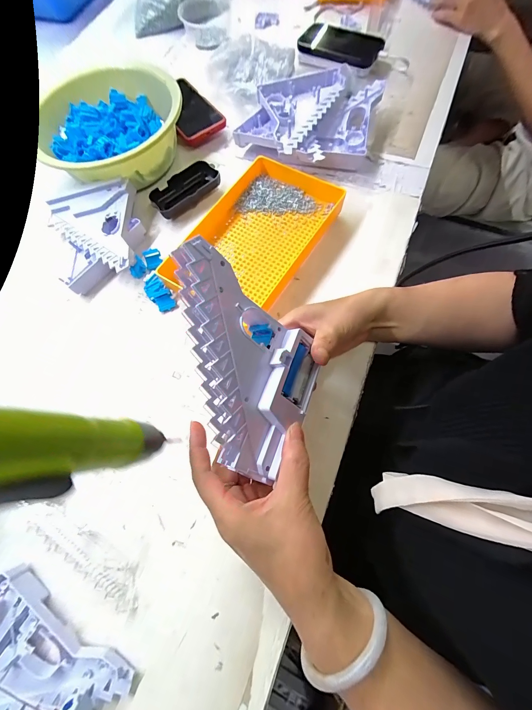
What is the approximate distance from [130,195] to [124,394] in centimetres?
29.3

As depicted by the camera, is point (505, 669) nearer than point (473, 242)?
Yes

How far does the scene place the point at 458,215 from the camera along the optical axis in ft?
2.564

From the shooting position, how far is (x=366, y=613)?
21.3 cm

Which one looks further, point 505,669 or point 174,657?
point 174,657

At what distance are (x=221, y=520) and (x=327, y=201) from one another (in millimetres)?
422

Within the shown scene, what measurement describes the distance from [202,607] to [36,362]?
1.155ft

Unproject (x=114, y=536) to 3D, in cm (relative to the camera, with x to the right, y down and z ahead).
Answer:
(-16.0, 19.2, 30.6)

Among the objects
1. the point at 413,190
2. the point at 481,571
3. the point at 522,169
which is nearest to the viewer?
the point at 481,571

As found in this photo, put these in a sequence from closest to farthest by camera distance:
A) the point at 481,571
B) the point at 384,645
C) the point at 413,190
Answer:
the point at 481,571, the point at 384,645, the point at 413,190

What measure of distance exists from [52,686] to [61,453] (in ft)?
0.993

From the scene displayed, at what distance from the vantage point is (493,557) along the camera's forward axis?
0.171 meters

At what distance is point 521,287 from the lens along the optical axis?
312 mm

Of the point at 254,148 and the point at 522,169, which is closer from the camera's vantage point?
the point at 254,148

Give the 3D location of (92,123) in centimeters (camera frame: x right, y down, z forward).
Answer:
(-27.6, -36.8, 46.2)

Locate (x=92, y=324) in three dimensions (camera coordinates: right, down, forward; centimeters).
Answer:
(-24.1, -4.3, 40.4)

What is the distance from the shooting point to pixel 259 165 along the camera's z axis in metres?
0.434

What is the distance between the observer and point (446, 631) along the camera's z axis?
20.3 cm

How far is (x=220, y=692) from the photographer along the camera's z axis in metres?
0.260

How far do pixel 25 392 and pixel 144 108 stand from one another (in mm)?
484

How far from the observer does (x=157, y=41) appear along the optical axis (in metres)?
0.617

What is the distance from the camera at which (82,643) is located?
275mm

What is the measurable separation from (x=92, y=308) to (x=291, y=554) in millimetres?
393
